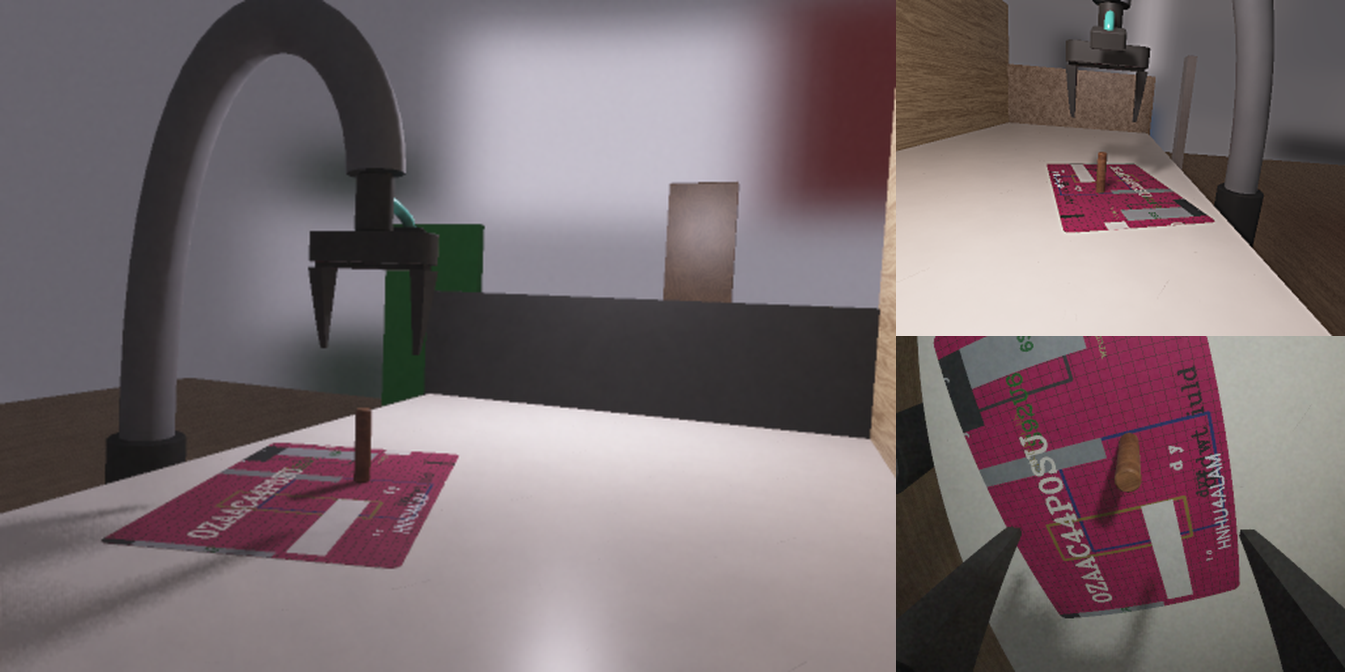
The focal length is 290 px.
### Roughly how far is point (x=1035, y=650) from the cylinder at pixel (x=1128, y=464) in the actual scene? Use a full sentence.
Between point (x=1035, y=650) and the cylinder at pixel (x=1128, y=464), the distance is 42 cm.

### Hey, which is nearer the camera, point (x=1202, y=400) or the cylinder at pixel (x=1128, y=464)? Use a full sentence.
Of point (x=1202, y=400) and the cylinder at pixel (x=1128, y=464), the lower depth value goes to the cylinder at pixel (x=1128, y=464).

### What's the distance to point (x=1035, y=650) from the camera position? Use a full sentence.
Point (x=1035, y=650) appears at a camera distance of 46 cm.

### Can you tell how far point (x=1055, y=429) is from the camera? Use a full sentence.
The camera is separated from point (x=1055, y=429) by 25 cm.

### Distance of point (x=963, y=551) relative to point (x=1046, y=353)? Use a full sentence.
The distance of point (x=1046, y=353) from point (x=963, y=551) is about 27 cm.

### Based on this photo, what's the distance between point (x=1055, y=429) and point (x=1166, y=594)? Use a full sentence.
Going straight from point (x=1055, y=429) to point (x=1166, y=594) covers 24 cm.

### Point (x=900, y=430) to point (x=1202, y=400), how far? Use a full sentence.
A string stretched from point (x=900, y=430) to point (x=1202, y=400) would measure 32 cm.

